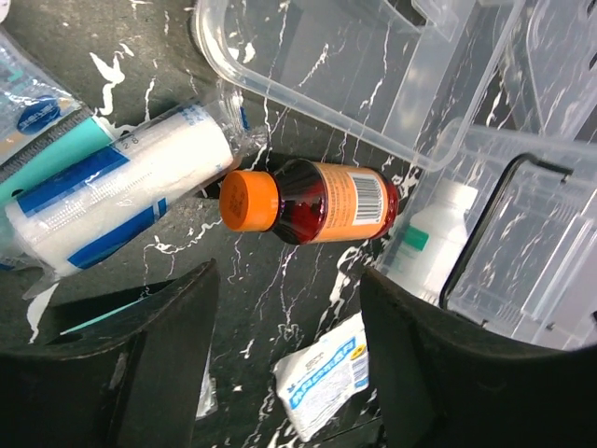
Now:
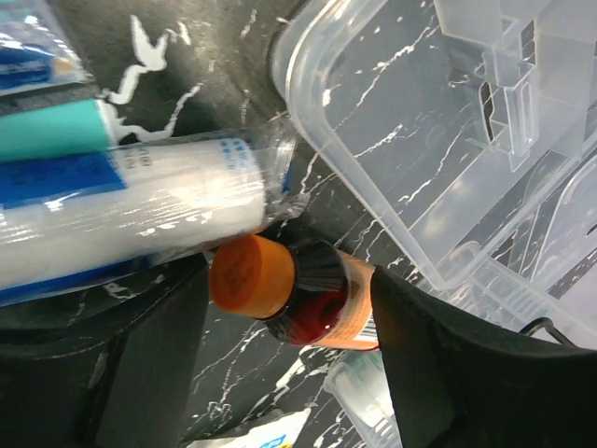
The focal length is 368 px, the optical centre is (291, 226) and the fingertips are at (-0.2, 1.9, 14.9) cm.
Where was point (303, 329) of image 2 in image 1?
[303, 227]
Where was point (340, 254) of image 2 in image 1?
[319, 165]
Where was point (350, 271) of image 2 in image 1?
[326, 173]
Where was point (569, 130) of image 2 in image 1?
out of view
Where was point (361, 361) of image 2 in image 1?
[397, 259]
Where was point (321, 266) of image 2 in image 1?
[300, 178]
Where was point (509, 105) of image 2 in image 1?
out of view
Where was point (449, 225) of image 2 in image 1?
[424, 111]
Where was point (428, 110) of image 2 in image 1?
[346, 22]
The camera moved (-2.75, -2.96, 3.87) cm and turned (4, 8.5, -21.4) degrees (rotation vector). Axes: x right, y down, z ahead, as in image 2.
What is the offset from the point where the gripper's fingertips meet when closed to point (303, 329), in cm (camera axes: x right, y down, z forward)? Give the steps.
In image 1: (303, 227)
Lens distortion: small
With the camera's turn undone = (303, 227) rotated by (-4, -8.5, 21.4) degrees = (243, 246)
Disparity in y = 246 − 329 = -83 px
Pixels from centre = 246 − 226 = 20 px
Depth = (focal length × move down − pixels from centre × move ahead) ÷ disparity = (368 × (-2.96) − 20 × 3.87) ÷ (-83) = (-1089.28 − 77.4) ÷ (-83) = -1166.68 ÷ (-83) = 14.1 cm
Right of the camera = (x − centre x) × depth ÷ focal length = (303 − 291) × 14.1 ÷ 368 = 0.5 cm
Down from the camera = (y − centre y) × depth ÷ focal length = (329 − 226) × 14.1 ÷ 368 = 3.9 cm
From the fingertips = (right, down, depth) − fingertips = (0.5, 3.9, 14.1) − (-0.2, 1.9, 14.9) = (0.7, 2.0, -0.8) cm
Is that point where the fingertips would close? yes
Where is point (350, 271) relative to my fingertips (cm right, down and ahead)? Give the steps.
In image 1: (326, 173)
Lens distortion: small
With the camera's turn undone = (326, 173) rotated by (-4, -8.5, 21.4) degrees = (284, 205)
Disparity in x = 284 − 350 = -66 px
Pixels from centre = 284 − 291 = -7 px
Depth = (focal length × move right − pixels from centre × move ahead) ÷ disparity = (368 × (-2.75) − (-7) × 3.87) ÷ (-66) = (-1012 − (-27.09)) ÷ (-66) = -984.91 ÷ (-66) = 14.9 cm
Right of the camera = (x − centre x) × depth ÷ focal length = (350 − 291) × 14.9 ÷ 368 = 2.4 cm
Down from the camera = (y − centre y) × depth ÷ focal length = (271 − 226) × 14.9 ÷ 368 = 1.8 cm
From the fingertips = (right, down, depth) − fingertips = (2.4, 1.8, 14.9) − (-0.2, 1.9, 14.9) = (2.6, -0.1, 0.0) cm
Is that point where the fingertips would close? maybe
